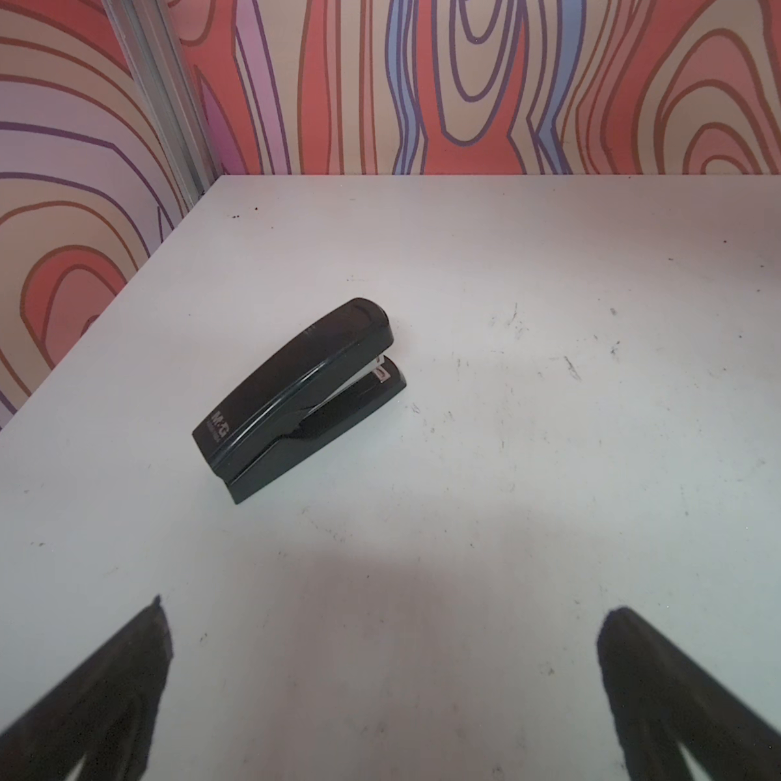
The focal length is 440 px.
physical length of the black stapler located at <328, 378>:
9.7 cm.
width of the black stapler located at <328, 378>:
4.7 cm.
